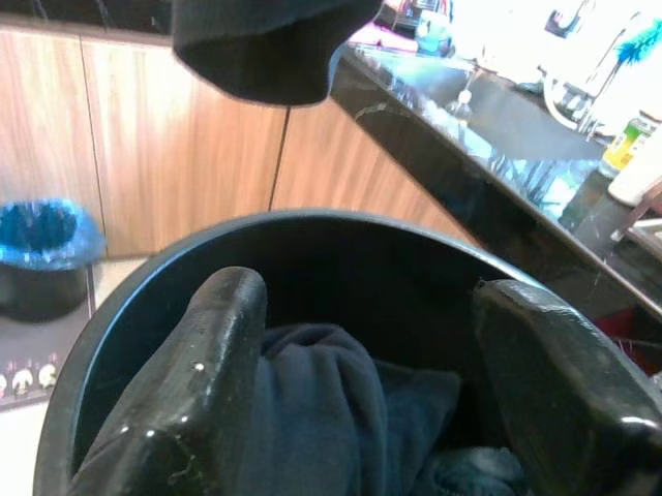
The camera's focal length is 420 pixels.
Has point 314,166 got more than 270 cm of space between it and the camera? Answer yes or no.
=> no
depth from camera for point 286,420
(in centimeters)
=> 18.3 cm from the camera.
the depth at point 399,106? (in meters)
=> Looks like 0.787 m.
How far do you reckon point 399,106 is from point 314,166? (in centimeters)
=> About 35.2 cm, straight-line.
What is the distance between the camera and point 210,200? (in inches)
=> 46.2 in, roughly.
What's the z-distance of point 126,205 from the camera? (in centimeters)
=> Roughly 108.9 cm.
